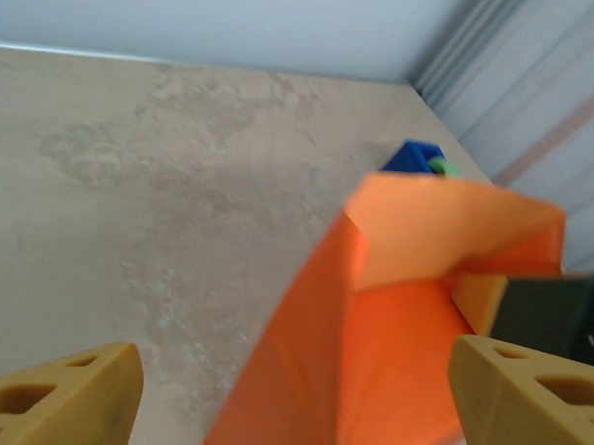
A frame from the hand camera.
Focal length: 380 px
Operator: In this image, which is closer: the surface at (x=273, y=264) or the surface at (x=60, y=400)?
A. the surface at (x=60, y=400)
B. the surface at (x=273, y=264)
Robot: A
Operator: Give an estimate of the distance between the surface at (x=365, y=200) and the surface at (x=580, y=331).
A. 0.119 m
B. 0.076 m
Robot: A
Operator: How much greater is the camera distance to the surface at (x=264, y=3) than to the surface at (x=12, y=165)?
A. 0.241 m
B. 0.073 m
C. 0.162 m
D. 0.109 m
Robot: A
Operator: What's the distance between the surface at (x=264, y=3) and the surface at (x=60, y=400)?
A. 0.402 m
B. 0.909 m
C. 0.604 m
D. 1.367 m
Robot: C
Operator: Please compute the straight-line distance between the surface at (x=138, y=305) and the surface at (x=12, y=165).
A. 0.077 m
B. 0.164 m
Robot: B
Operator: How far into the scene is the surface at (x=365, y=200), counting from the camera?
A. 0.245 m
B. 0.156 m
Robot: B
